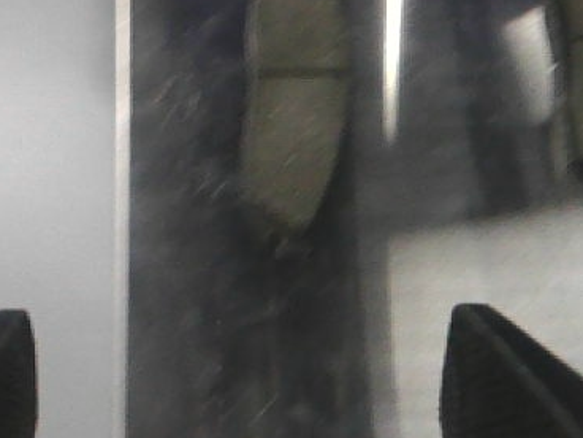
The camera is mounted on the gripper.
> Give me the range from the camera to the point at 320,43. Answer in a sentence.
Looking through the camera, the point at 320,43 is about 27 cm away.
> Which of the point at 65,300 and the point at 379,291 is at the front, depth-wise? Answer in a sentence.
Out of the point at 65,300 and the point at 379,291, closest to the camera is the point at 379,291.
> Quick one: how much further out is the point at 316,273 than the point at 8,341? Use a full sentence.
The distance from the camera to the point at 316,273 minus the distance to the point at 8,341 comes out to 16 cm.
